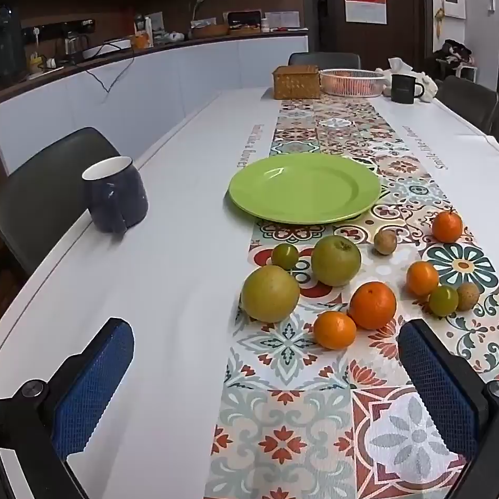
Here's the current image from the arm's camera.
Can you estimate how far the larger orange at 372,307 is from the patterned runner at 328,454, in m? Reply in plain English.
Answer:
In the real scene, the patterned runner at 328,454 and the larger orange at 372,307 are separated by 0.124 meters, point to point.
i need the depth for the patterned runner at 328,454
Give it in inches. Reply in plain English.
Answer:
The z-distance from the camera to the patterned runner at 328,454 is 7.0 inches.
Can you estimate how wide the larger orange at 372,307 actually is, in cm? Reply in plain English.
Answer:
The larger orange at 372,307 is approximately 4.1 centimeters in width.
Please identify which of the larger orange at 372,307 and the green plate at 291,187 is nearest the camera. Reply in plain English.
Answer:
Between the larger orange at 372,307 and the green plate at 291,187, the one more in the foreground is the larger orange.
